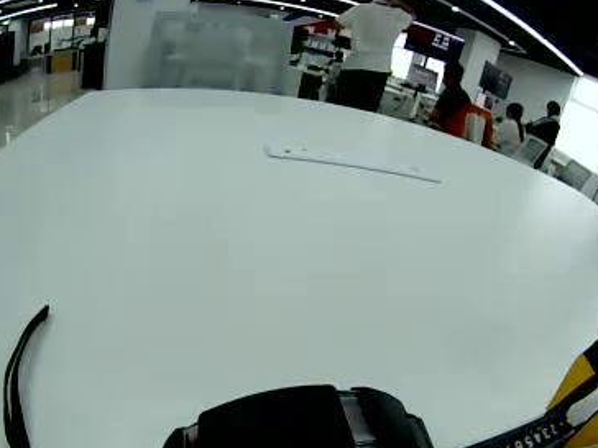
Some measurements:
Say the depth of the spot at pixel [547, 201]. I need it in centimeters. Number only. 64.7
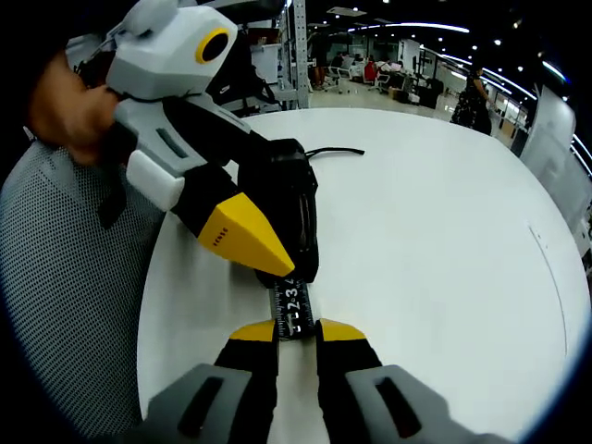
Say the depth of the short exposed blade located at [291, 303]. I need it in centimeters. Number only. 11.8
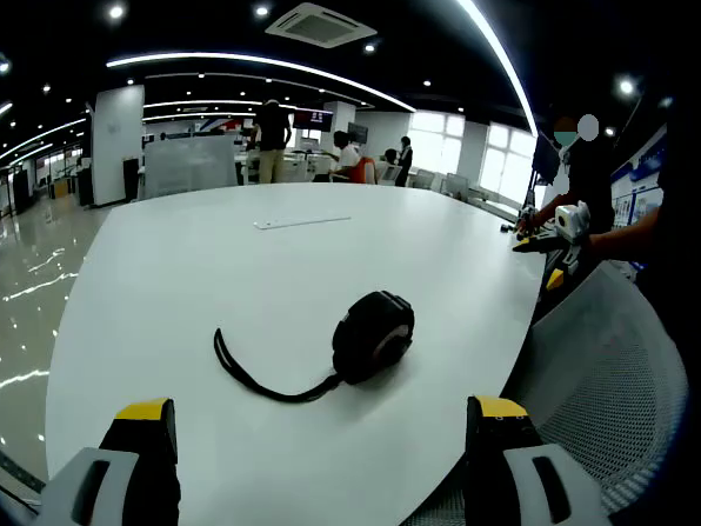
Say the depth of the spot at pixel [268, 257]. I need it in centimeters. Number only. 45.2
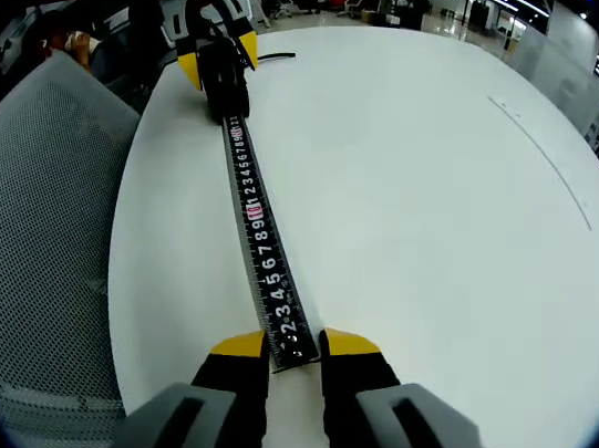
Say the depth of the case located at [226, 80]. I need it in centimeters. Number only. 19.7
